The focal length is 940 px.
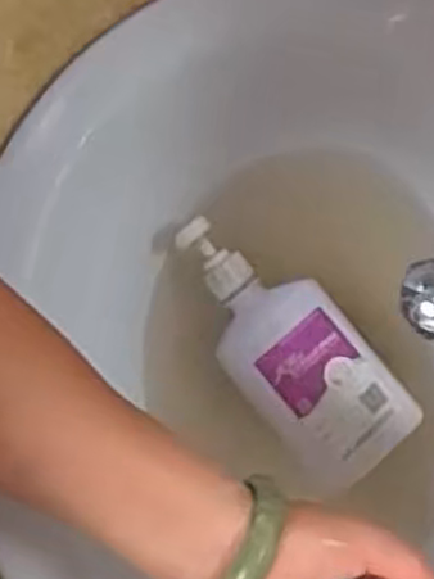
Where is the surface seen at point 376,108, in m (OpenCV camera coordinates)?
(0.104, -0.117, 0.601)

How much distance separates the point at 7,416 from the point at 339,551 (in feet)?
0.54

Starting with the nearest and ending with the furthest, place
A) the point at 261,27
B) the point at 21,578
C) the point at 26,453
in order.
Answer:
the point at 26,453 → the point at 21,578 → the point at 261,27

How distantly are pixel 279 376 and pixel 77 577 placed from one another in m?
0.17

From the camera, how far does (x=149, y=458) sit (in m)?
0.41

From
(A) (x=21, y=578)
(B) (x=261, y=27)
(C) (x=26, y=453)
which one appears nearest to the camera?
(C) (x=26, y=453)

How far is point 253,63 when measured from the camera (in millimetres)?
597

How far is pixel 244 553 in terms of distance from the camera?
0.42m

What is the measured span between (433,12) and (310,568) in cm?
35.0

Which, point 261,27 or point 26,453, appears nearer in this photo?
point 26,453

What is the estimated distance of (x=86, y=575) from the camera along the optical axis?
52.5cm

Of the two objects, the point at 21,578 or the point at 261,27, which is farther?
the point at 261,27

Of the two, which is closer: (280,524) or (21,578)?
(280,524)

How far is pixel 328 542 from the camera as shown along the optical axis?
1.441ft

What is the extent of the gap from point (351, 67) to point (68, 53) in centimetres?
18.3

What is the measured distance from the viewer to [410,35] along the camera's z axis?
0.59 metres

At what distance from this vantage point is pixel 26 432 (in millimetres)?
395

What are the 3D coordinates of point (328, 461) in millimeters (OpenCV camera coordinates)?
(72, 110, 615)

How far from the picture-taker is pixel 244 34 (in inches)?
23.31

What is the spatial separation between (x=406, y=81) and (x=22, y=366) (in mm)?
326

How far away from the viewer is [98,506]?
407 millimetres

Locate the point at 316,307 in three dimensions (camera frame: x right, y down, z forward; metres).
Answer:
(0.065, 0.011, 0.612)

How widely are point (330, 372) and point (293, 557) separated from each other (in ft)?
0.61
